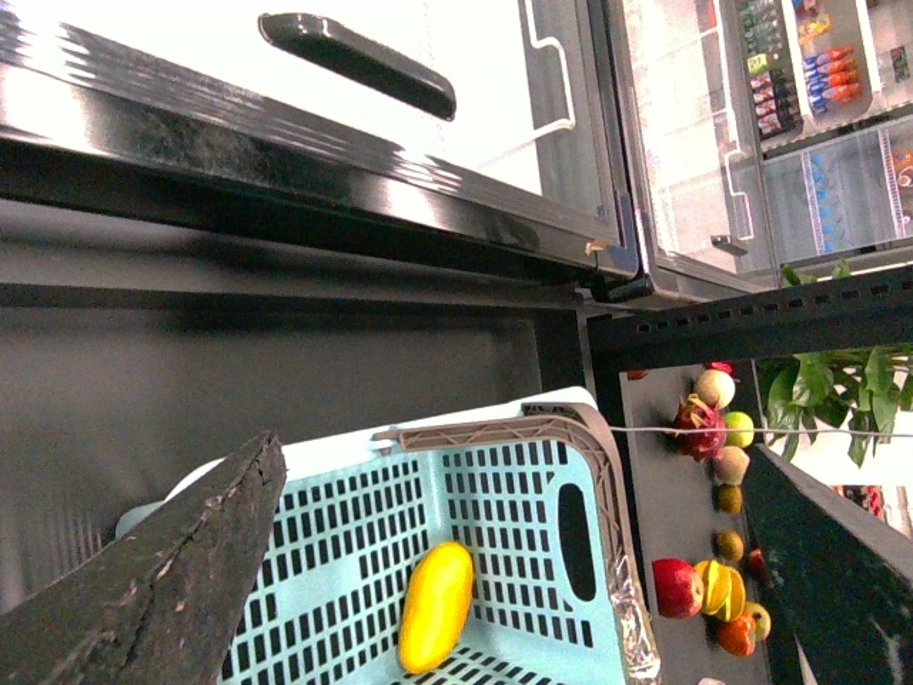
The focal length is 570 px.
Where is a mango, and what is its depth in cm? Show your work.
Position in the image: (435, 607)
Opposite edges: (406, 601), (466, 616)
Span in pixels = sqrt((466 - 406)^2 + (616 - 601)^2) = 62 px
Physical span: about 6.2 cm
Depth = focal length * physical span / span in pixels = 570 * 6.2 / 62 = 57.0 cm
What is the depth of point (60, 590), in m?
0.06
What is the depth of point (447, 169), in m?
0.47
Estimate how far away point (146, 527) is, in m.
0.07
